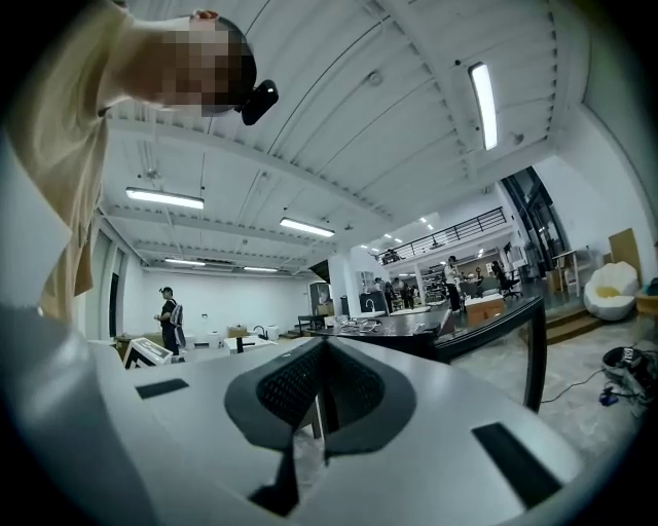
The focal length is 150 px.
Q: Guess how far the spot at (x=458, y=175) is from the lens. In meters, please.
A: The spot at (x=458, y=175) sits 2.147 meters from the camera.
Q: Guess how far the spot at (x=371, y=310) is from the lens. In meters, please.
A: The spot at (x=371, y=310) sits 3.810 meters from the camera.
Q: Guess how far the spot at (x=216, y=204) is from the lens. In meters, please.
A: The spot at (x=216, y=204) sits 2.339 meters from the camera.
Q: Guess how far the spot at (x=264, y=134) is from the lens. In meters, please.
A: The spot at (x=264, y=134) sits 1.375 meters from the camera.
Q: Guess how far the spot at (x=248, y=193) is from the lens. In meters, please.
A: The spot at (x=248, y=193) sits 2.258 meters from the camera.
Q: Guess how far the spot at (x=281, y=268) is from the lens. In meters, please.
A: The spot at (x=281, y=268) sits 5.757 meters from the camera.
